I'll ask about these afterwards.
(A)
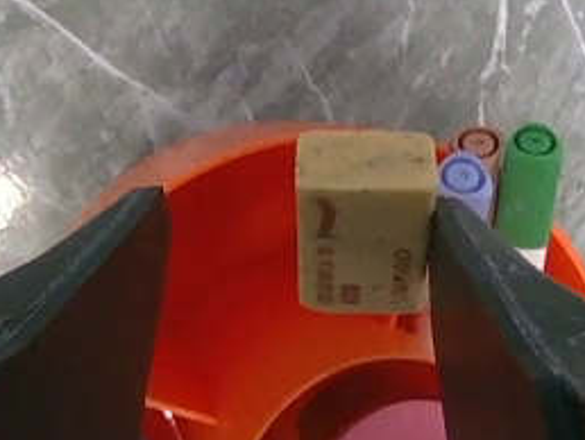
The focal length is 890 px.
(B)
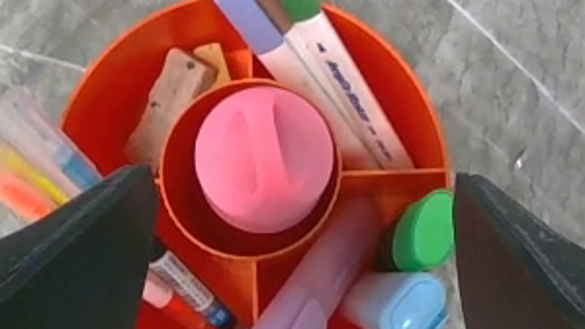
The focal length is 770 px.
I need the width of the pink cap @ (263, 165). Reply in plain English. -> Approximately 4.2 cm.
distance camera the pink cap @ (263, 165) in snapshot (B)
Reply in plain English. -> About 22.1 cm.
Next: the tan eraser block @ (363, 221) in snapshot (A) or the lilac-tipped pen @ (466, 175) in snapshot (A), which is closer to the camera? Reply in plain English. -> The tan eraser block is closest.
